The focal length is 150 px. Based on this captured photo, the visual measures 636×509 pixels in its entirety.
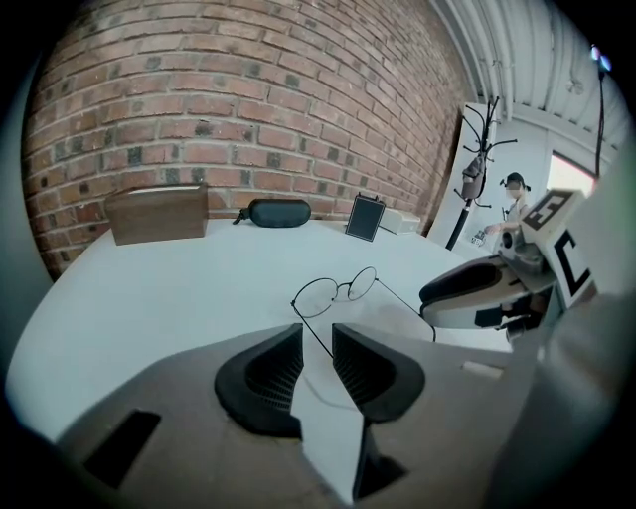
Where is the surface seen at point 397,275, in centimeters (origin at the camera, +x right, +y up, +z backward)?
(17.1, -5.3, -29.9)

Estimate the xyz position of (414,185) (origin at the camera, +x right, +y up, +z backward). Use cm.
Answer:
(60.3, 41.2, -80.1)

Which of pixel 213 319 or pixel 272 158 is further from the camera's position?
pixel 272 158

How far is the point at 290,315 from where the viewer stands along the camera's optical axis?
0.547 ft

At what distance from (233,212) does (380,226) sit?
1.928ft

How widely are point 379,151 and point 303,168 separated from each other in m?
0.360

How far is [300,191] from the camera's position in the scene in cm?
46.1

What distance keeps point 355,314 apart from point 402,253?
322 mm

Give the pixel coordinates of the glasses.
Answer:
(335,288)

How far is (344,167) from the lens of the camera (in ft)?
1.631

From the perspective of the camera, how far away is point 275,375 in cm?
7.0

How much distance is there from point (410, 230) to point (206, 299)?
801 mm

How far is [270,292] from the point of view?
190mm

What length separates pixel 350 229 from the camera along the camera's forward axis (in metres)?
0.437

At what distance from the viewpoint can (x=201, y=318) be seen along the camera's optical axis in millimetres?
130

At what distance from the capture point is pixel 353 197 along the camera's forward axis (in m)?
0.590

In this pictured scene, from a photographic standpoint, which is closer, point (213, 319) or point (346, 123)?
point (213, 319)

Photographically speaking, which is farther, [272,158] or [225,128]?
[272,158]
